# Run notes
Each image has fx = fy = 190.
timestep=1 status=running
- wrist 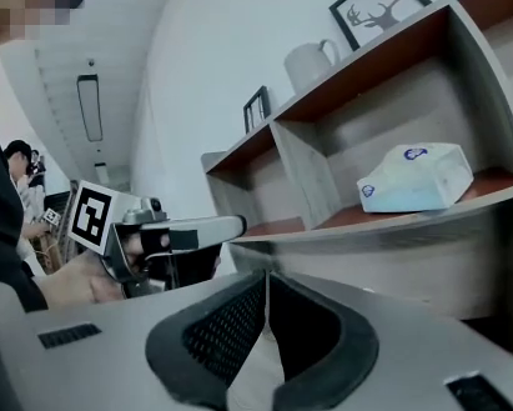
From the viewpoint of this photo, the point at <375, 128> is 12 inches away.
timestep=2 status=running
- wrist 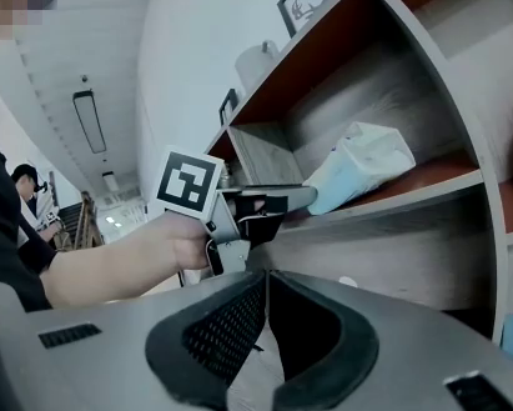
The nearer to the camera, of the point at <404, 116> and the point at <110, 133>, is the point at <404, 116>.
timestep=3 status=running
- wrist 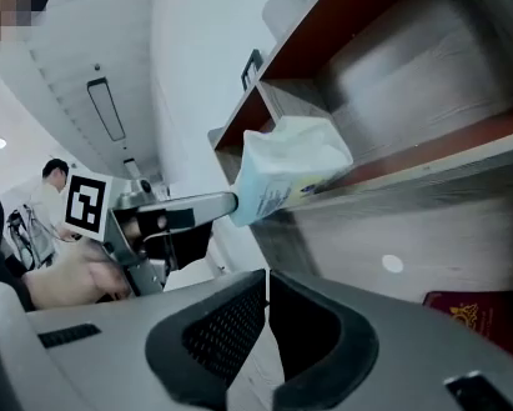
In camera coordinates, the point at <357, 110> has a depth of 11 inches.
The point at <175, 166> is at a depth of 84 inches.
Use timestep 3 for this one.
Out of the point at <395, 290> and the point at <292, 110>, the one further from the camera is the point at <395, 290>.
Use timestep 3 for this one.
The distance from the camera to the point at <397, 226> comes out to 12 inches.
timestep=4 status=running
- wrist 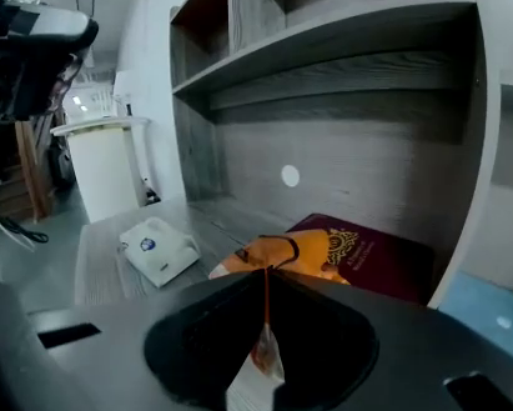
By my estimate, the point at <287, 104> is 14 inches from the camera.
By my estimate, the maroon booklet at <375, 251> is 10 inches from the camera.
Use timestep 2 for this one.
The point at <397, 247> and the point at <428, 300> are 5 inches apart.
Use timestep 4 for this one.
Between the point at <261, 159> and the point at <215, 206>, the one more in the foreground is the point at <261, 159>.
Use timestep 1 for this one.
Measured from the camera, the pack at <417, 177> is 6 inches away.
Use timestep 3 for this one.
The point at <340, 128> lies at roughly 13 inches from the camera.
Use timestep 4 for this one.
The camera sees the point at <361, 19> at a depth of 4 inches.
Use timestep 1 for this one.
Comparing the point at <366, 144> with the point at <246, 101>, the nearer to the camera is the point at <366, 144>.
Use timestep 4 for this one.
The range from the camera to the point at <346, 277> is 9 inches.
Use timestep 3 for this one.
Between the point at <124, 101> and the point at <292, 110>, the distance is 109 inches.
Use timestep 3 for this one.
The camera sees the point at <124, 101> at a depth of 79 inches.
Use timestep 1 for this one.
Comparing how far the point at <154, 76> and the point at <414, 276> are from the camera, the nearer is the point at <414, 276>.
